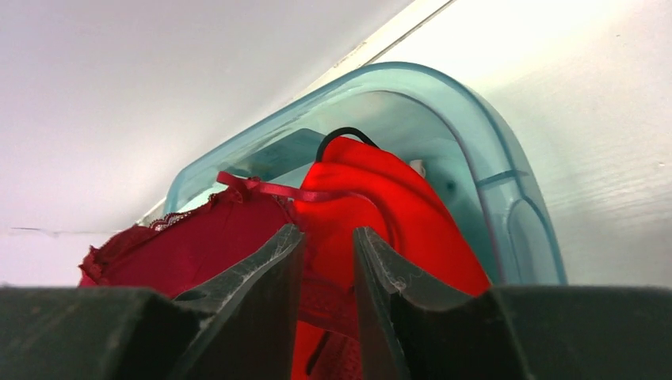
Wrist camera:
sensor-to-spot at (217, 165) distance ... 30.1 cm
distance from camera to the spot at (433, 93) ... 15.2 cm
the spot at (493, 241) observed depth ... 13.2 cm
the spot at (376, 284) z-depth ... 8.8 cm
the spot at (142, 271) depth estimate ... 20.4 cm
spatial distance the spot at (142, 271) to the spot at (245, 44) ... 19.5 cm
